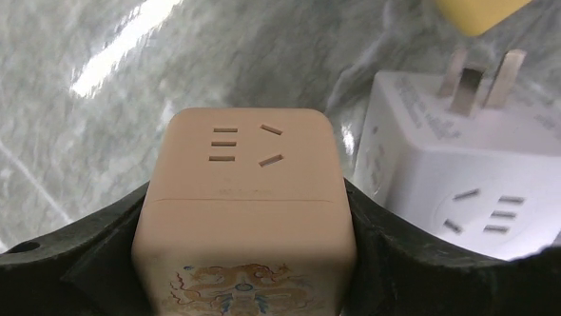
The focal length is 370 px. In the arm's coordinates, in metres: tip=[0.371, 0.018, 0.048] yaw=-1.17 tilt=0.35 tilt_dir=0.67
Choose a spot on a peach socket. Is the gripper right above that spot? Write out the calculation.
Peach socket: pixel (242, 232)
Going straight down, the gripper lands at: (250, 181)
Offset right in the picture ≈ 0.006 m, after correcting for the viewing angle (in raw pixels, the point is left of the landing spot)
Offset up in the picture ≈ 0.025 m, after correcting for the viewing angle (in raw pixels, the point is below the landing spot)
Picture right, in the arm's axes = (cos(yaw), sin(yaw)) = (cos(-1.17), sin(-1.17)) = (0.390, -0.921)
Picture up, in the arm's axes = (-sin(yaw), cos(yaw)) = (0.921, 0.390)
Move = offset right × picture right + offset up × picture up = 0.006 × (0.390, -0.921) + 0.025 × (0.921, 0.390) = (0.025, 0.004) m
New position = tip + move = (0.371, 0.018) + (0.025, 0.004) = (0.396, 0.022) m
Length of the move = √(0.025² + 0.004²) = 0.025 m
Lined up (within 0.02 m)? 0.025 ≥ 0.02, so no
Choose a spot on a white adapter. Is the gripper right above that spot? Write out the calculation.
White adapter: pixel (456, 166)
Going straight down, the gripper lands at: (250, 181)
Offset right in the picture ≈ 0.066 m
Offset up in the picture ≈ 0.027 m
Picture right, in the arm's axes = (cos(yaw), sin(yaw)) = (cos(-1.17), sin(-1.17)) = (0.390, -0.921)
Picture up, in the arm's axes = (-sin(yaw), cos(yaw)) = (0.921, 0.390)
Move = offset right × picture right + offset up × picture up = 0.066 × (0.390, -0.921) + 0.027 × (0.921, 0.390) = (0.051, -0.050) m
New position = tip + move = (0.371, 0.018) + (0.051, -0.050) = (0.422, -0.032) m
Length of the move = √(0.051² + (-0.050)²) = 0.071 m
Lined up (within 0.02 m)? 0.071 ≥ 0.02, so no
